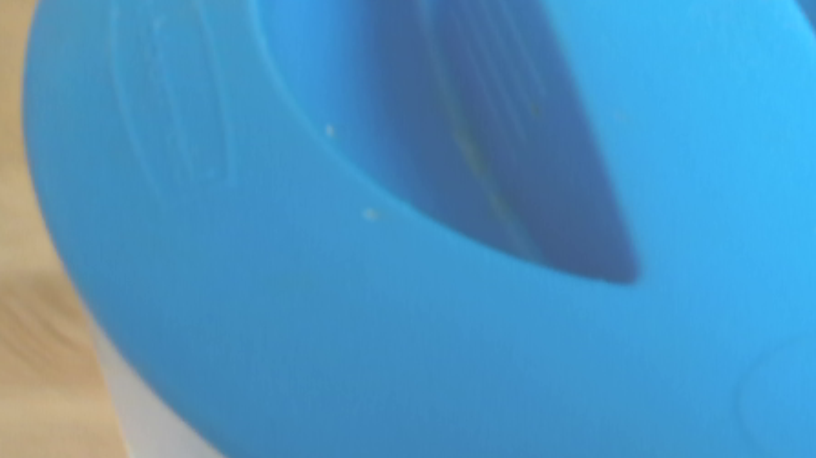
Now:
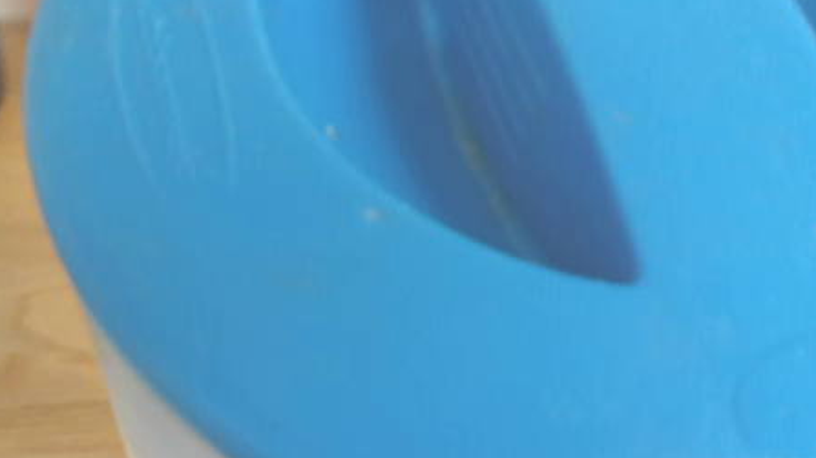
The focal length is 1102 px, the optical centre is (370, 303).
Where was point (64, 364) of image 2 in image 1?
out of view
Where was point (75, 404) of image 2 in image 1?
out of view
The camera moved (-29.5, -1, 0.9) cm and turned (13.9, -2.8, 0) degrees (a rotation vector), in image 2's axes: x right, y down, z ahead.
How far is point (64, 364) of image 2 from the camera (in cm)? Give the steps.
Same point in image 1: out of view, so can't triangulate
Estimated depth ≈ 49.1 cm
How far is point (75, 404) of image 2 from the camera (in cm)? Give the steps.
Same point in image 1: out of view, so can't triangulate
Estimated depth ≈ 47.8 cm
